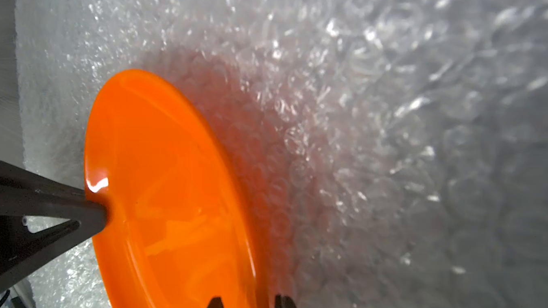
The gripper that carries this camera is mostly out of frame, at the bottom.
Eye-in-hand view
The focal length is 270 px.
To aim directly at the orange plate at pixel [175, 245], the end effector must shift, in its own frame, down.
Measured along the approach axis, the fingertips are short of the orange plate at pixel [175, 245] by 5.3 centimeters.
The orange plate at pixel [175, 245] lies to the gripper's left.
